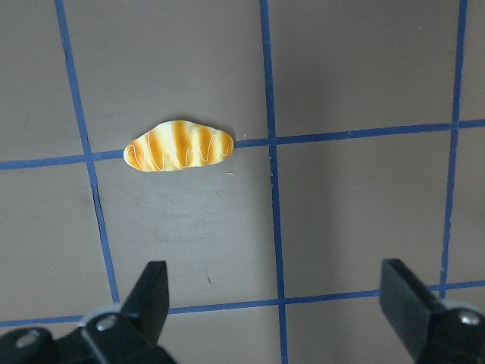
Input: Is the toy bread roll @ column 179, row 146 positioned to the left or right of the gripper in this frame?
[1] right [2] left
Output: 2
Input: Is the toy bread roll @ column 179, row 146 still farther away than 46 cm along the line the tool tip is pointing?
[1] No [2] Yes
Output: 1
